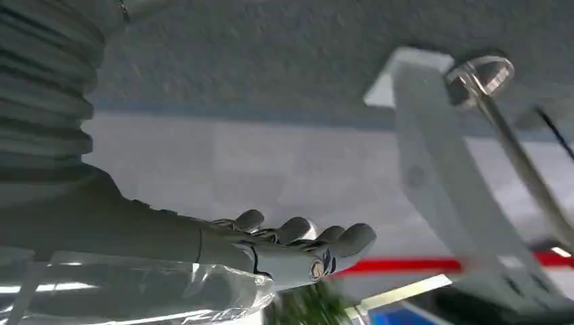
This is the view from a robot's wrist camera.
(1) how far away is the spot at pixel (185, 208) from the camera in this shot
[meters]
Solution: Looks like 2.096 m.
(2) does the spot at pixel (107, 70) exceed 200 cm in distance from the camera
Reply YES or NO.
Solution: NO
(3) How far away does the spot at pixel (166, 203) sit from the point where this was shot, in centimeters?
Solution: It's 197.0 cm away.
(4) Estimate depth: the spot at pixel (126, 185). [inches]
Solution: Approximately 66.0 in.
